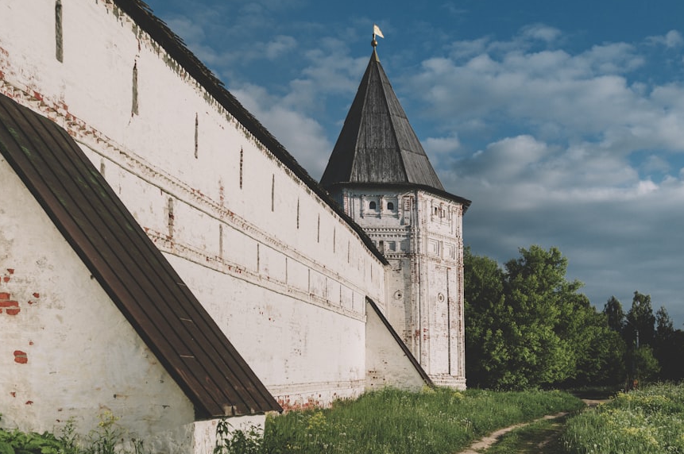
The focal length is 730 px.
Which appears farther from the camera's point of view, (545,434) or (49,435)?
(545,434)

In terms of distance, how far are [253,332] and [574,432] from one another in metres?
6.50

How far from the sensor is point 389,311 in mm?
28897

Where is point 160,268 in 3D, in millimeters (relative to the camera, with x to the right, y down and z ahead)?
(-1781, 408, 7129)

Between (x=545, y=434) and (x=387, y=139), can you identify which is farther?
(x=387, y=139)

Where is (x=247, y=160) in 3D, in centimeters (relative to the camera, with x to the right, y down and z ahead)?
(-174, -122, 1340)

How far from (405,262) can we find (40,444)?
23.8 m

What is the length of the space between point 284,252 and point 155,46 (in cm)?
636

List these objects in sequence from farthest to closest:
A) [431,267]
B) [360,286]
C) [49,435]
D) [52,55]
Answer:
[431,267]
[360,286]
[52,55]
[49,435]

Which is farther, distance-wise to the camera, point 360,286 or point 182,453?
point 360,286

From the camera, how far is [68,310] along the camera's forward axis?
6.01 meters

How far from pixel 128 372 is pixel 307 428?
14.4ft

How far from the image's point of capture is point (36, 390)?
237 inches

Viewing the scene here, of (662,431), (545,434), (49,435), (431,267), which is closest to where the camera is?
(49,435)

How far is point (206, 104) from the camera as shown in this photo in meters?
11.7

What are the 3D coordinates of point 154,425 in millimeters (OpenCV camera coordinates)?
(-1550, 1645, 6029)

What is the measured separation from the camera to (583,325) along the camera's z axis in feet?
151

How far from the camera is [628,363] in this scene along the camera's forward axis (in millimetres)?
47051

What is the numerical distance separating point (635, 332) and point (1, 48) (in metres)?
69.9

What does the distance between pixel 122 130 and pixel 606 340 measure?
44809 mm

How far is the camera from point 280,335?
48.8 ft

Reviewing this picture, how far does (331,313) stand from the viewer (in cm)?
1973

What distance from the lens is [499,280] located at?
39558 millimetres
